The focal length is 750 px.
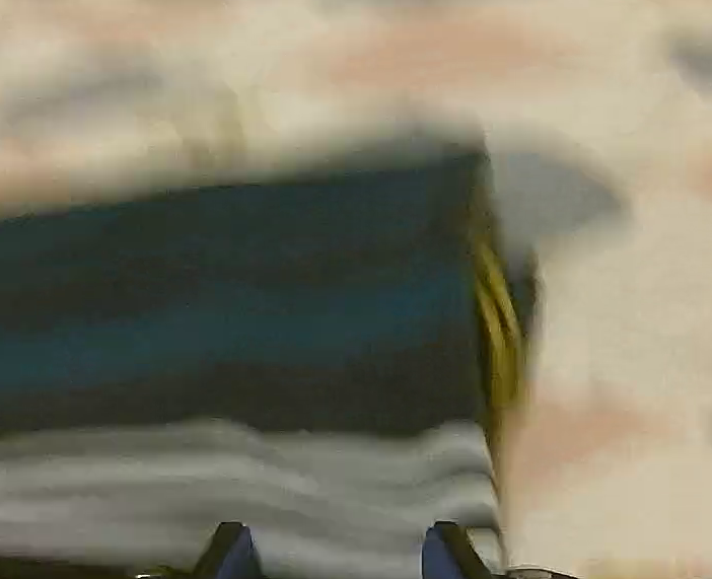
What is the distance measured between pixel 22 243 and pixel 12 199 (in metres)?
0.087

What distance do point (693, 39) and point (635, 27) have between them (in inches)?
1.45

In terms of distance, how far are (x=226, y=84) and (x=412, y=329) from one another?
0.867 feet

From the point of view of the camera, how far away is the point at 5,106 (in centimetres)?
46.8

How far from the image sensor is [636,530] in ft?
0.605

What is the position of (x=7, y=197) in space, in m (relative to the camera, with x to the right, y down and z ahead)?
(-0.184, -0.052, 0.371)

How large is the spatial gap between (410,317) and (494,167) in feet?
0.423

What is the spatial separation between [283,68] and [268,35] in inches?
2.36

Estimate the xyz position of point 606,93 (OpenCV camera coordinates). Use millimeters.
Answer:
(127, -102, 365)

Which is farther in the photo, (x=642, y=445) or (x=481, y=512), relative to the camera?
(x=642, y=445)

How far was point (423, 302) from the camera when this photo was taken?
0.746 feet

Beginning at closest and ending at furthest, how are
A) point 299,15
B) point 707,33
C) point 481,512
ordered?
point 481,512, point 707,33, point 299,15

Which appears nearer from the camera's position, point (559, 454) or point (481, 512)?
point (481, 512)

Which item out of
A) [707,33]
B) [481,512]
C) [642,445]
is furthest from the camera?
[707,33]

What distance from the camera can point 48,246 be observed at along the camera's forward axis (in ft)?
0.943

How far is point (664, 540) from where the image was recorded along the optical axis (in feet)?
0.592

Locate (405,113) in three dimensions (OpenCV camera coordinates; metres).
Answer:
(0.024, -0.088, 0.371)

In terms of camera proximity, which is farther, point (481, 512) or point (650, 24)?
point (650, 24)

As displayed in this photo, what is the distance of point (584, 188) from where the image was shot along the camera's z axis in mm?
309

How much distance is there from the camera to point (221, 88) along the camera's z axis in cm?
42.5

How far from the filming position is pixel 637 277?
0.264 m

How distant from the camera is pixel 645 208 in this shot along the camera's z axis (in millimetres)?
293

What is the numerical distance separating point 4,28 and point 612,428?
62.2 centimetres
